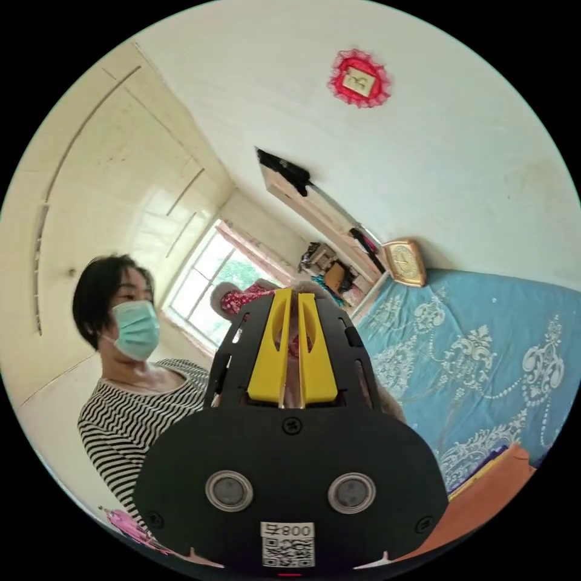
Prompt: Straight-line distance, the surface at (x=344, y=156) to the surface at (x=209, y=201)? Answer in a sentence.
Response: The distance from the surface at (x=344, y=156) to the surface at (x=209, y=201) is 3.3 m.

Prompt: Check whether the surface at (x=344, y=156) lies at a greater depth than the surface at (x=210, y=279).
Response: No.

Prompt: Camera-to-surface at (x=190, y=219) range? Answer in a sentence.
Response: Along the camera's viewing axis, the surface at (x=190, y=219) is 3.0 m out.

Prompt: I'd like the distance from the camera to the surface at (x=209, y=201). Answer in a sentence.
Response: Judging by eye, the surface at (x=209, y=201) is 3.1 m from the camera.

